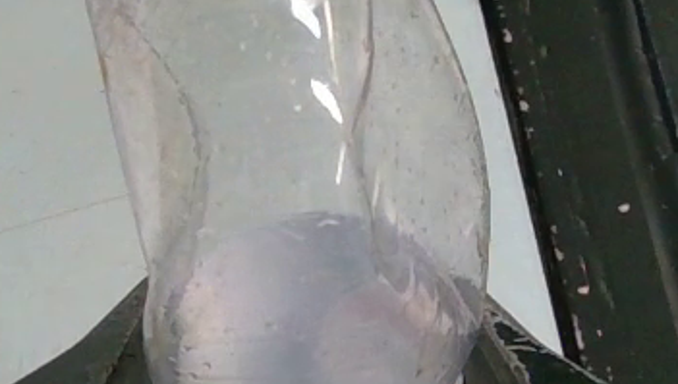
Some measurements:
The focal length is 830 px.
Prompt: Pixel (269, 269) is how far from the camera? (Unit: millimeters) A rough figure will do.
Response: 90 mm

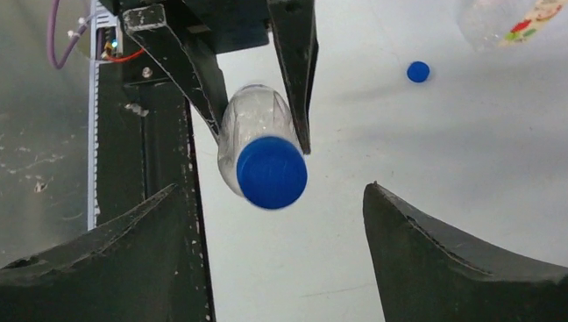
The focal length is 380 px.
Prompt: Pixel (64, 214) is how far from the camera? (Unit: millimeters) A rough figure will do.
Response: 445 mm

